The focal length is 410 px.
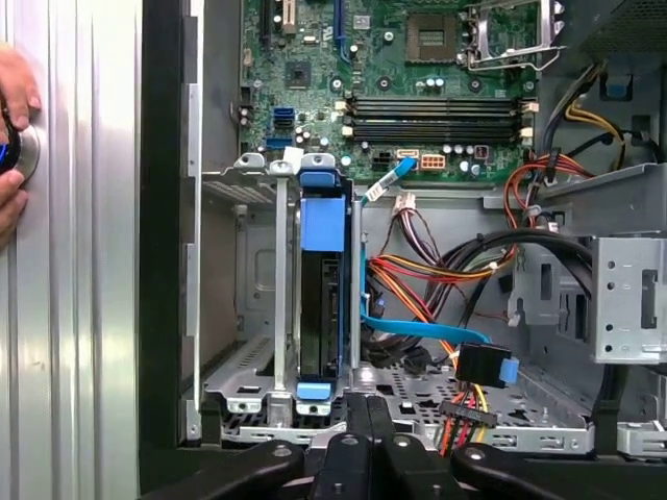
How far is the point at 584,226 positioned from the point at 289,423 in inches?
8.74

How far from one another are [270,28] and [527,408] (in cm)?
34.5

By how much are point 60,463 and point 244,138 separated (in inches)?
13.53

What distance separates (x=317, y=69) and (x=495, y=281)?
0.238 metres

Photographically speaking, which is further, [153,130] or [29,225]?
[29,225]

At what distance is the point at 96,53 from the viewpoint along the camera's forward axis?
0.371m

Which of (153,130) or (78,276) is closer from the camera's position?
(153,130)

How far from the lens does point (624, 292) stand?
197mm

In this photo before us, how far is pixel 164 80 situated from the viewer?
19.1cm

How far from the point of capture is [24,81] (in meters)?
0.363

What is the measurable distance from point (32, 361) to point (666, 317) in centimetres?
47.9

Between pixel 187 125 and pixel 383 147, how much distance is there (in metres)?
0.188

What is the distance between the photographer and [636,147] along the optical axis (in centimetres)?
34.6

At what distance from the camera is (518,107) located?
32.9cm

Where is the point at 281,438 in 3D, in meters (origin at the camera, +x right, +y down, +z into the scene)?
(-0.025, 0.088, 0.197)

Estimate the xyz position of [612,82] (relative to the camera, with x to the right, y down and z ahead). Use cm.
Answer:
(23.7, -14.6, 34.6)

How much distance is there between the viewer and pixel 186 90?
195 mm

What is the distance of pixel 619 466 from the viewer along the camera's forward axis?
0.186 meters

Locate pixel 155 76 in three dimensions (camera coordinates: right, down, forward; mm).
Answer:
(-83, -84, 192)

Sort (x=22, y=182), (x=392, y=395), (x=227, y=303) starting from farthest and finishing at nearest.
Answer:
1. (x=22, y=182)
2. (x=227, y=303)
3. (x=392, y=395)

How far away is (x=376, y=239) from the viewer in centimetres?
36.2

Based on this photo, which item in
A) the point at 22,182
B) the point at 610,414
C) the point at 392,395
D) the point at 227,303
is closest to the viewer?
the point at 610,414

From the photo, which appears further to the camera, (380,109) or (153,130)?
(380,109)
